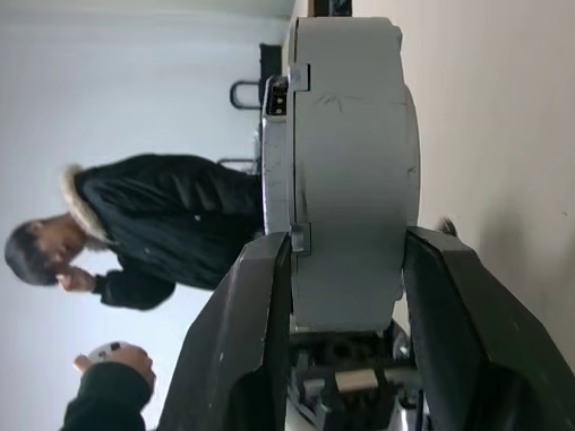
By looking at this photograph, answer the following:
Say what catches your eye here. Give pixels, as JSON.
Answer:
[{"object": "dark jacket", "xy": [151, 229]}]

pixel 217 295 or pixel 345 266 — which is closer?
pixel 217 295

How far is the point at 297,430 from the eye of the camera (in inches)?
8.00

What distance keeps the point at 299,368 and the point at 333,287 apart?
95 millimetres

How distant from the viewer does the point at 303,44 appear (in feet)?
0.350

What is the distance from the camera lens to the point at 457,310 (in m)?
0.070

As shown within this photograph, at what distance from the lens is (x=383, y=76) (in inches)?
3.98

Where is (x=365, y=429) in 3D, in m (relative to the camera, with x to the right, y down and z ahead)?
(0.034, 0.092, 0.196)

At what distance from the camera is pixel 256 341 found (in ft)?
0.210

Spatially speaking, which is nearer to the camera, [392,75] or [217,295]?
[217,295]

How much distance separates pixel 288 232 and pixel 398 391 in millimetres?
128

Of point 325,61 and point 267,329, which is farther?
point 325,61

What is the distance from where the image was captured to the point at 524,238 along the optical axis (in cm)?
19.9

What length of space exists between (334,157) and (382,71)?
25 millimetres

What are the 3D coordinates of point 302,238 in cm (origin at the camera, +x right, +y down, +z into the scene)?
(0.3, 0.5, 9.8)

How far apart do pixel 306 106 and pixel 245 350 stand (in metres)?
0.056

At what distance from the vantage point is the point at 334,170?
0.094m

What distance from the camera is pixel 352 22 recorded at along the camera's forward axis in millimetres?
112
